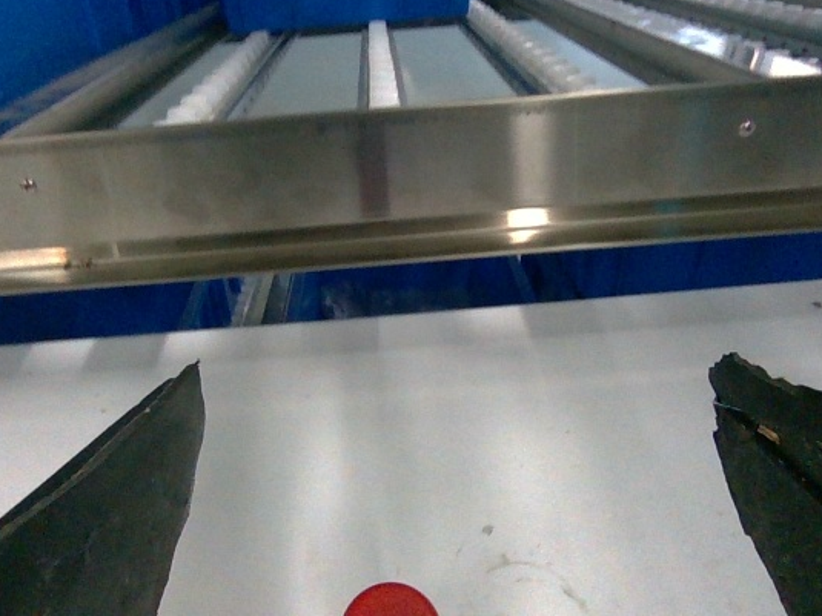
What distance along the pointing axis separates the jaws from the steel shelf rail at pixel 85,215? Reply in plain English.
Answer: Estimated 24.0 centimeters.
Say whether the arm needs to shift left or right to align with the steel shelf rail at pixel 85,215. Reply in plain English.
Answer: I'm going with left.
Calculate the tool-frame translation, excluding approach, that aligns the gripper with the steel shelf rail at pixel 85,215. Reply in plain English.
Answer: Move 18.4 centimeters left and 8.6 centimeters down.
